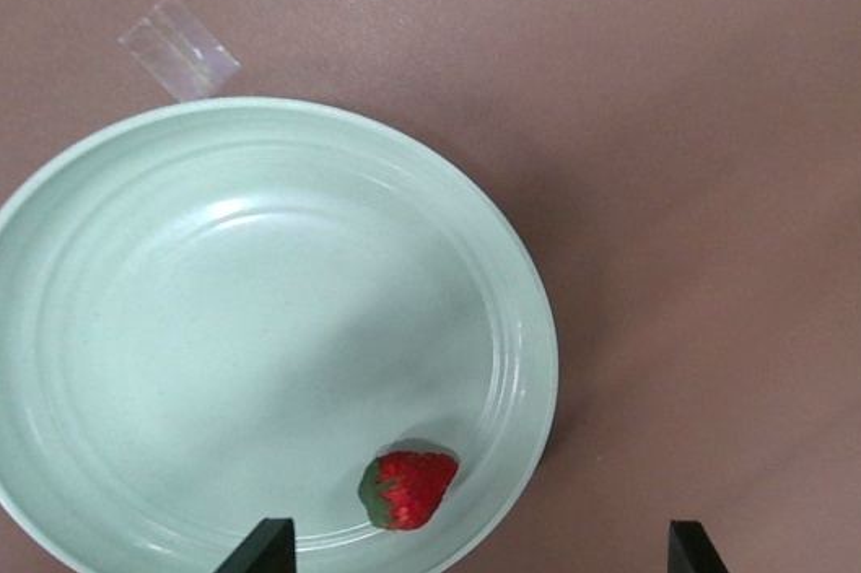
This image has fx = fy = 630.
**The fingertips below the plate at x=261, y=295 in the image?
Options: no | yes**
yes

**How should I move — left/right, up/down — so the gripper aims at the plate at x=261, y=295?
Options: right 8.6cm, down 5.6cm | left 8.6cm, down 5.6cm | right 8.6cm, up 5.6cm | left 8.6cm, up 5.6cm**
left 8.6cm, up 5.6cm

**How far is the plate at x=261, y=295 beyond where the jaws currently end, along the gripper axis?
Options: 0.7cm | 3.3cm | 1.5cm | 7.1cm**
7.1cm

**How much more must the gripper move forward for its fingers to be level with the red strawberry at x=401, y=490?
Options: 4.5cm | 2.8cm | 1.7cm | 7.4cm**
7.4cm

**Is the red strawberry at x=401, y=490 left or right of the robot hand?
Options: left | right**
left

